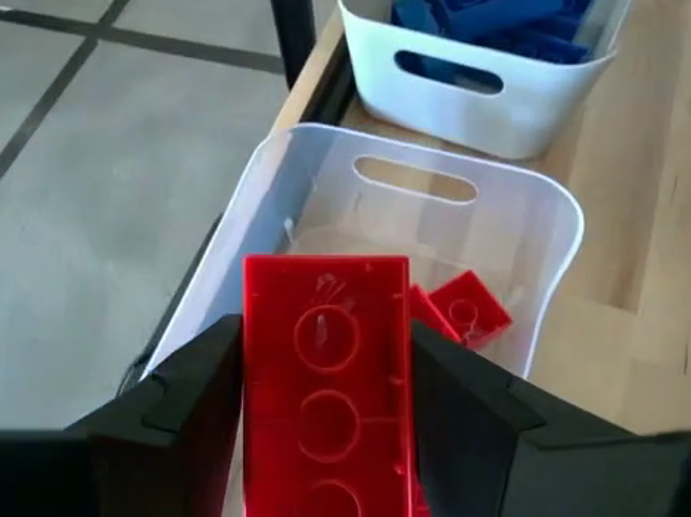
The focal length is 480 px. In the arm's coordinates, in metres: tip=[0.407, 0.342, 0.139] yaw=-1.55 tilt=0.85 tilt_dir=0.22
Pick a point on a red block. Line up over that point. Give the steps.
Red block: pixel (329, 373)
Where the gripper would land: (322, 339)
Error right in the image ≈ 0.003 m
Error up in the image ≈ -0.012 m
Image right, in the arm's axes = (cos(yaw), sin(yaw)) = (cos(-1.55), sin(-1.55)) = (0.021, -1.000)
Image up, in the arm's axes = (-sin(yaw), cos(yaw)) = (1.000, 0.021)
Move = error right × image right + error up × image up = 0.003 × (0.021, -1.000) + (-0.012) × (1.000, 0.021) = (-0.012, -0.003) m
Goal = tip + move = (0.407, 0.342) + (-0.012, -0.003) = (0.395, 0.339) m
Distance to move = √((-0.012)² + (-0.003)²) = 0.012 m
Lined up before moving (within 0.02 m)? 0.012 < 0.02, so yes
